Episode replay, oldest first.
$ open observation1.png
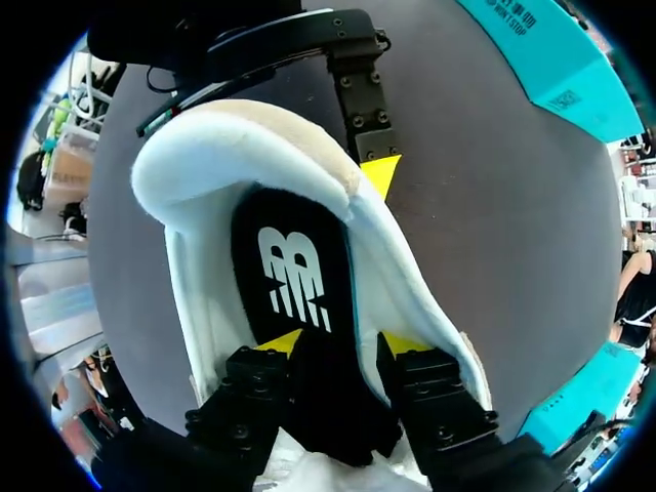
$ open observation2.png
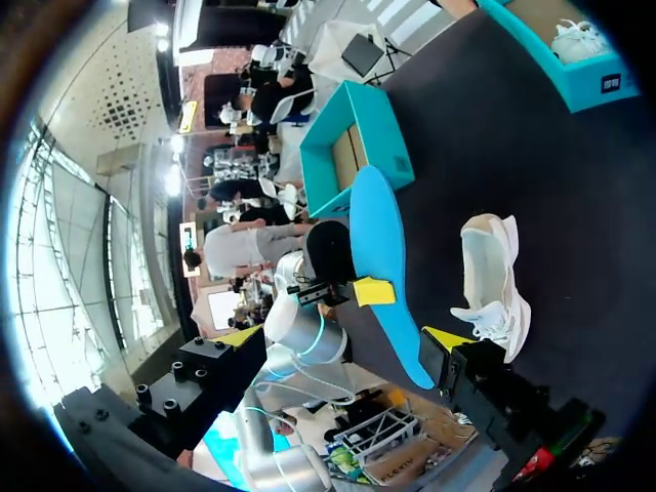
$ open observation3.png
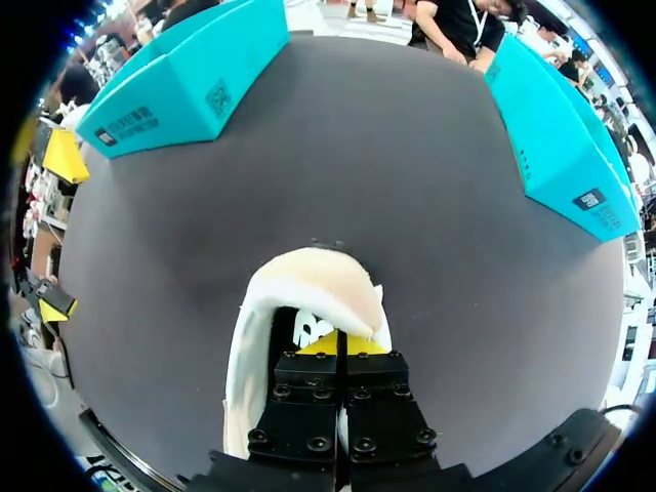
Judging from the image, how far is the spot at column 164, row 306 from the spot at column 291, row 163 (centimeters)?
21.2 centimeters

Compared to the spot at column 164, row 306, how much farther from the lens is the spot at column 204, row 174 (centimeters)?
3.0 centimeters

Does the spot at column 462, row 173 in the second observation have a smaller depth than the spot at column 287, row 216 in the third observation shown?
nope

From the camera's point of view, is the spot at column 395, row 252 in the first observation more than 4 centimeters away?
yep

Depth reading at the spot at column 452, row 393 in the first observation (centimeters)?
6.0 centimeters

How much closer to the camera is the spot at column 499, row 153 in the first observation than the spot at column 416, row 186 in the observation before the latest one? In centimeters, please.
35.4 centimeters

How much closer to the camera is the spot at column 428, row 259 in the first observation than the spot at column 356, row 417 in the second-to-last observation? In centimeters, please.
179.0 centimeters

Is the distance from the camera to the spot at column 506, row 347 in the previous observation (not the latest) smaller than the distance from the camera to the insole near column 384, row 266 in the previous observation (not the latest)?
nope

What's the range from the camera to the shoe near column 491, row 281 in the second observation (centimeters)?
31.8 centimeters

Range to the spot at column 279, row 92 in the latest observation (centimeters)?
22.8 centimeters

